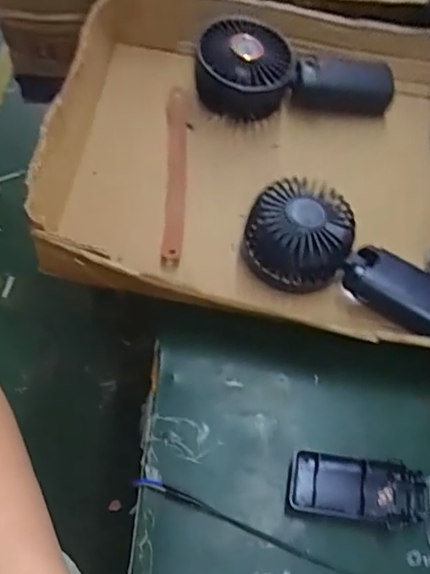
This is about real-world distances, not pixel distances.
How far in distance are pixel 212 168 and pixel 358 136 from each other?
0.482 ft

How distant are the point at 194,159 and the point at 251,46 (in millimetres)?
102

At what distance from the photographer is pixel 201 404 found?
0.39 m

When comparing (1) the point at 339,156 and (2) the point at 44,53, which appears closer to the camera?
(1) the point at 339,156

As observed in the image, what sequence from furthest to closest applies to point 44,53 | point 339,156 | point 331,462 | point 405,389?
point 44,53, point 339,156, point 405,389, point 331,462

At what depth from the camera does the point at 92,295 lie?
1303 mm

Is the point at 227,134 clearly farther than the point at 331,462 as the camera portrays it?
Yes

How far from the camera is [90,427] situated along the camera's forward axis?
46.22 inches

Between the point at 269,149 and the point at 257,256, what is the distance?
0.454 ft

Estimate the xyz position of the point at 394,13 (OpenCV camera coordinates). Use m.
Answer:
(0.170, -0.236, 0.597)

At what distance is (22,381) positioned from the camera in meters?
1.17

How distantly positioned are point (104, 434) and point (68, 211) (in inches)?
29.98

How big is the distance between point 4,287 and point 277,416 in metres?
1.06

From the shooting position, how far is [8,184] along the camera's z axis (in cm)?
148.1

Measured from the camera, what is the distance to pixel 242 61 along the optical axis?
547 mm

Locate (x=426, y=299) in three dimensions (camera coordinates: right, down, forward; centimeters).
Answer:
(16.5, 1.6, 42.7)

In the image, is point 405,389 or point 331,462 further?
point 405,389

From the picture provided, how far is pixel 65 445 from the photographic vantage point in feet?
3.84

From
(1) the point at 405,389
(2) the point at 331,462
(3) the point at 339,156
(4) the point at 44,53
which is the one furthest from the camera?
(4) the point at 44,53

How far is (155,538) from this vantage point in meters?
0.33

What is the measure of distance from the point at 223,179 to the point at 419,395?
258 mm

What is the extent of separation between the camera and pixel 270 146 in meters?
0.55

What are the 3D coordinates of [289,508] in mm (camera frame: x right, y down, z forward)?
(53, 155, 344)
